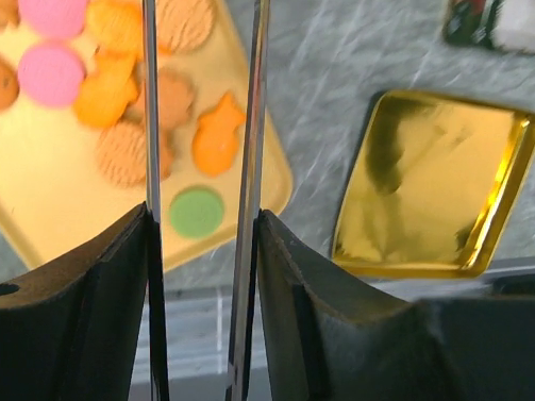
1. Can you tell me whether the yellow tray located at x=22, y=159 is more than 20 in from the gripper's fingertips in a straight line? True or false?
false
2. So in this shot, is the orange cookie located at x=185, y=9 right or left of the yellow tray located at x=22, y=159?
right
3. To get to the orange cookie located at x=185, y=9, what vertical direction in the photo does the yellow tray located at x=22, y=159 need to move in?
up
